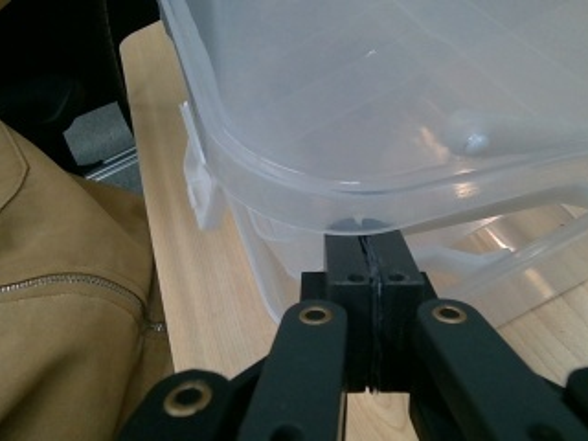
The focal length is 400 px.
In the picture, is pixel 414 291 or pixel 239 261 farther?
pixel 239 261

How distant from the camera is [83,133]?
1.63 metres

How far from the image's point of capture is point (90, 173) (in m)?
1.43

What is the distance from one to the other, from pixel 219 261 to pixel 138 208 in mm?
120

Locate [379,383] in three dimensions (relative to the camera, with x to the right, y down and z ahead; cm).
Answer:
(1.8, 3.4, 8.1)

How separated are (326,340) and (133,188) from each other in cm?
138.1

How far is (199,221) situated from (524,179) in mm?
194

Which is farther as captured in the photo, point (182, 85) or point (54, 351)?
point (182, 85)

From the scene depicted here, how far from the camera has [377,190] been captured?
0.348 ft

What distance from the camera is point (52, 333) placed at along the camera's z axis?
0.24 meters

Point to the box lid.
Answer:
(451, 111)

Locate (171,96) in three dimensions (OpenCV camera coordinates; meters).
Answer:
(-0.135, -0.139, 0.457)

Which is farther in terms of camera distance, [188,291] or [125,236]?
[125,236]

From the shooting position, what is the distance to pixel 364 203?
0.349ft

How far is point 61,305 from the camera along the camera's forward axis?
0.26 meters

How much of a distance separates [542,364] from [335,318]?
0.630ft

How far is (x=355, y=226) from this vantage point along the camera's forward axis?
0.364 feet

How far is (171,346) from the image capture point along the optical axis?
0.28 metres
